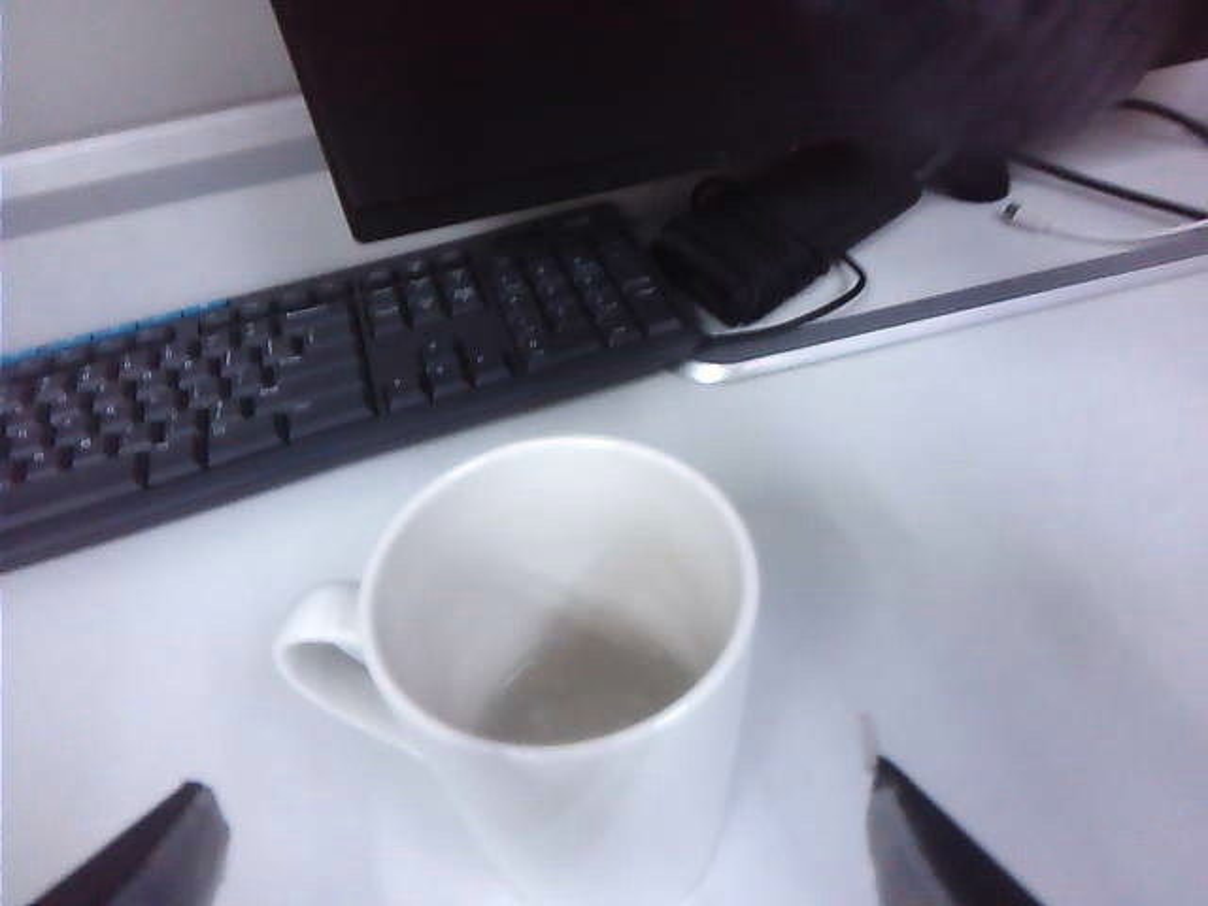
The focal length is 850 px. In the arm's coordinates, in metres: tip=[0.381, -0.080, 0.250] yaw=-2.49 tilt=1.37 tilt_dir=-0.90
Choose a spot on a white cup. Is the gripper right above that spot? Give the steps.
White cup: pixel (569, 661)
Where the gripper would land: below the picture
Gap right in the picture ≈ -0.020 m
Gap up in the picture ≈ 0.119 m
Picture right, in the arm's axes = (cos(yaw), sin(yaw)) = (cos(-2.49), sin(-2.49)) = (-0.795, -0.606)
Picture up, in the arm's axes = (-sin(yaw), cos(yaw)) = (0.606, -0.795)
Move = gap right × picture right + gap up × picture up = -0.020 × (-0.795, -0.606) + 0.119 × (0.606, -0.795) = (0.088, -0.082) m
Goal = tip + move = (0.381, -0.080) + (0.088, -0.082) = (0.469, -0.162) m
Distance to move = √(0.088² + (-0.082)²) = 0.120 m
Lined up (within 0.02 m)? 0.120 ≥ 0.02, so no
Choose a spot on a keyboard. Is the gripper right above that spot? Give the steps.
Keyboard: pixel (285, 369)
Where the gripper would land: below the picture
Gap right in the picture ≈ -0.160 m
Gap up in the picture ≈ 0.280 m
Picture right, in the arm's axes = (cos(yaw), sin(yaw)) = (cos(-2.49), sin(-2.49)) = (-0.795, -0.606)
Picture up, in the arm's axes = (-sin(yaw), cos(yaw)) = (0.606, -0.795)
Move = gap right × picture right + gap up × picture up = -0.160 × (-0.795, -0.606) + 0.280 × (0.606, -0.795) = (0.297, -0.126) m
Goal = tip + move = (0.381, -0.080) + (0.297, -0.126) = (0.678, -0.206) m
Distance to move = √(0.297² + (-0.126)²) = 0.323 m
Lined up (within 0.02 m)? 0.323 ≥ 0.02, so no
